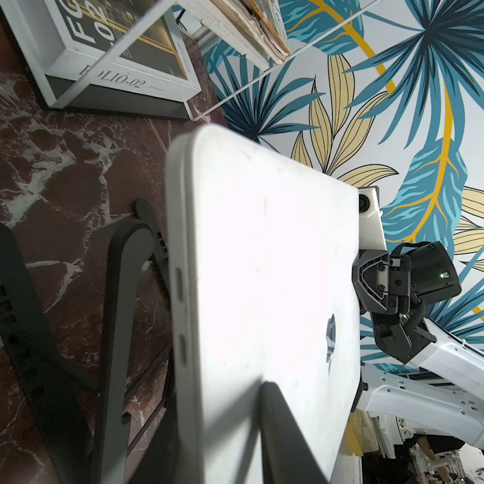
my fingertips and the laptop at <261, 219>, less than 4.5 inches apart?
yes
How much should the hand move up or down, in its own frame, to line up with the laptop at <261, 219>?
2.1 inches up
